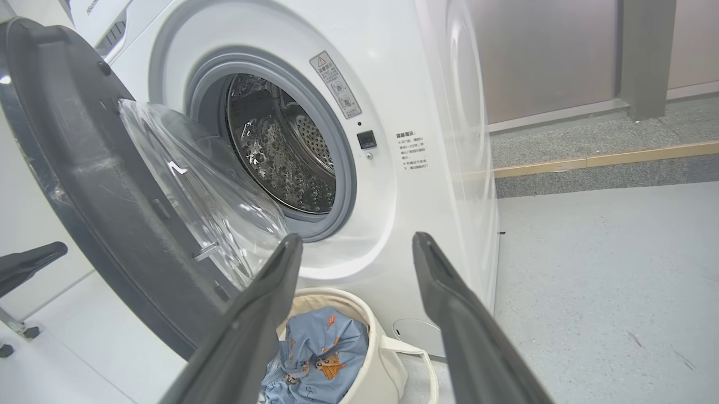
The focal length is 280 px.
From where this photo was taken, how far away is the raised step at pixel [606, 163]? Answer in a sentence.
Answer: The range from the camera to the raised step at pixel [606, 163] is 77.5 centimeters.
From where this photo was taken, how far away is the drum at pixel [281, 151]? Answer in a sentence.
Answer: The range from the camera to the drum at pixel [281, 151] is 76.4 centimeters.
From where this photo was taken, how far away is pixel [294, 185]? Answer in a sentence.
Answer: The range from the camera to pixel [294, 185] is 74.8 centimeters.
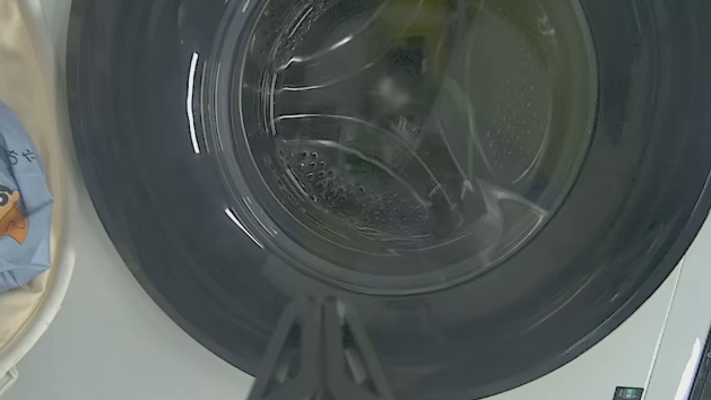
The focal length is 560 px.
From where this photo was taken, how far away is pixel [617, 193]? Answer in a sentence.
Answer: The range from the camera to pixel [617, 193] is 42.6 centimeters.
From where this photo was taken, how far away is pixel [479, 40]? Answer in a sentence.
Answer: The range from the camera to pixel [479, 40] is 44.8 centimeters.
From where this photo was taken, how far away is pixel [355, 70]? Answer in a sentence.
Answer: The range from the camera to pixel [355, 70] is 47.3 centimeters.
